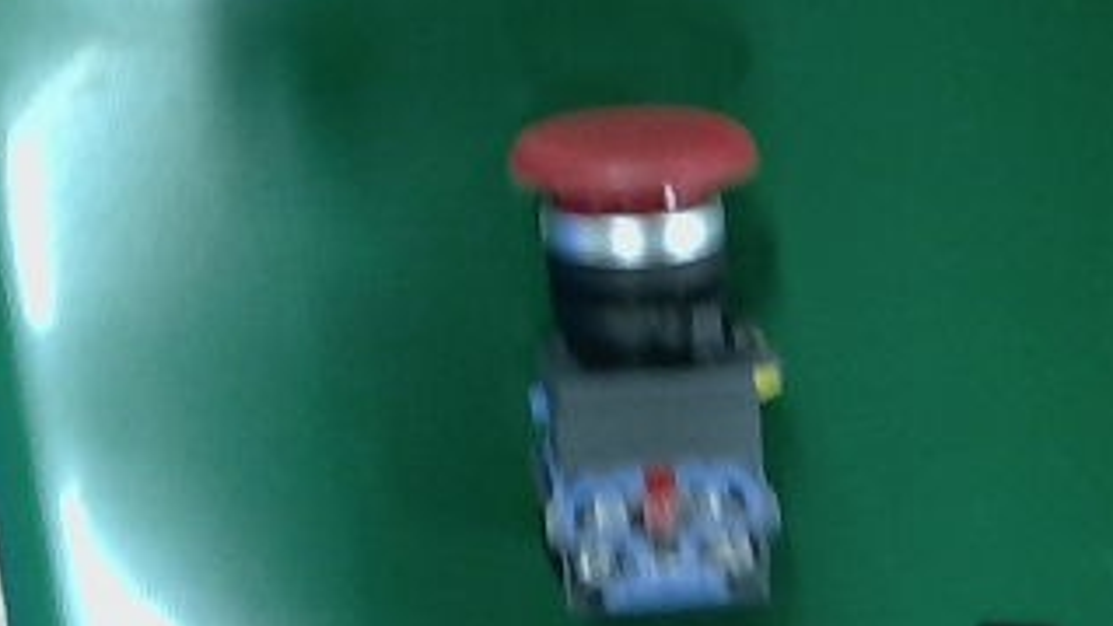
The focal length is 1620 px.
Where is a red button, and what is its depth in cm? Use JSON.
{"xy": [600, 159], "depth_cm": 26.8}
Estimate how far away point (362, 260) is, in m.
0.28
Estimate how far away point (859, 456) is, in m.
0.29
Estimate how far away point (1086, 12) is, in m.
0.28
